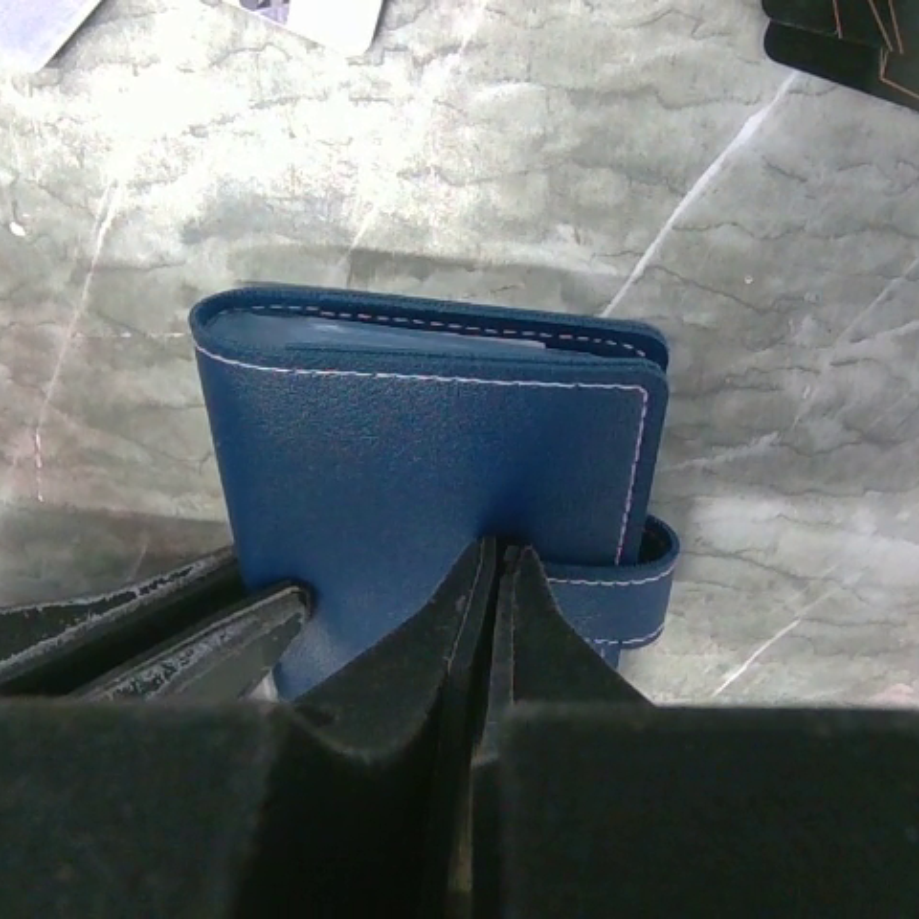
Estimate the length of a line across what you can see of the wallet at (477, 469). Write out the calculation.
Physical size ~ 7.8 cm
Endpoints: (224, 496), (658, 451)
Apparent size = sqrt((658 - 224)**2 + (496 - 451)**2) = 436 px
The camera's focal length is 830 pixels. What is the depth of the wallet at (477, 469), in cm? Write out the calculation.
Distance from the camera = focal length * physical size / apparent size = 830 * 7.8 / 436 = 14.8 cm
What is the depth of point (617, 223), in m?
0.13
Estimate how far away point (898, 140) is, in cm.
11.5
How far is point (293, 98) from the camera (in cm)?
12.0
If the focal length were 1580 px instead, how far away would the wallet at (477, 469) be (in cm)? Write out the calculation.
Distance from the camera = focal length * physical size / apparent size = 1580 * 7.8 / 436 = 28.3 cm
